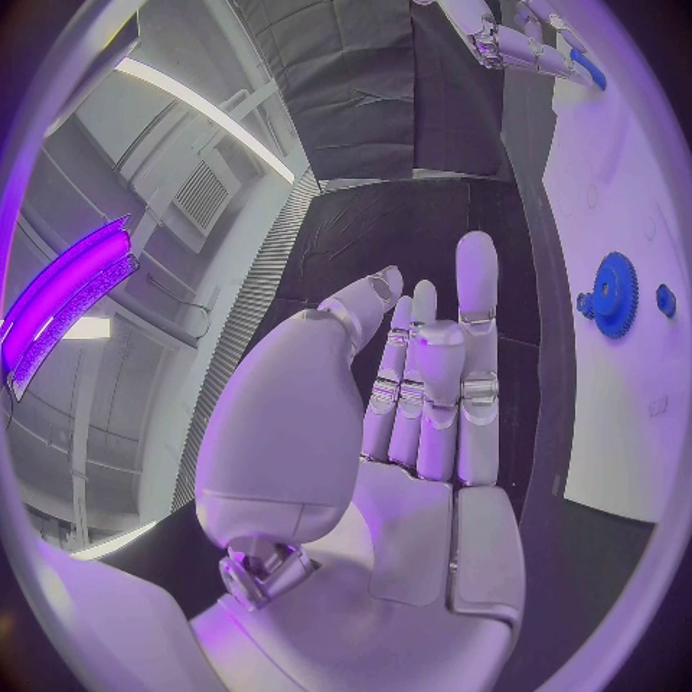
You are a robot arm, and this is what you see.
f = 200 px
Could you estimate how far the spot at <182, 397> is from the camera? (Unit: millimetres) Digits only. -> 1231
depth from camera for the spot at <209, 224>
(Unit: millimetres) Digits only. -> 1588
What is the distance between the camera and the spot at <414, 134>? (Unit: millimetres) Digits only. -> 854
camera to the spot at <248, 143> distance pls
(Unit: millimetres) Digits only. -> 1152
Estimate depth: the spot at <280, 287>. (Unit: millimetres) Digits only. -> 1184
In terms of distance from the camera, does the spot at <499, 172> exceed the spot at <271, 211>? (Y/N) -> N
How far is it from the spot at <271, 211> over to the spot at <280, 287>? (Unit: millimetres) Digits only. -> 967
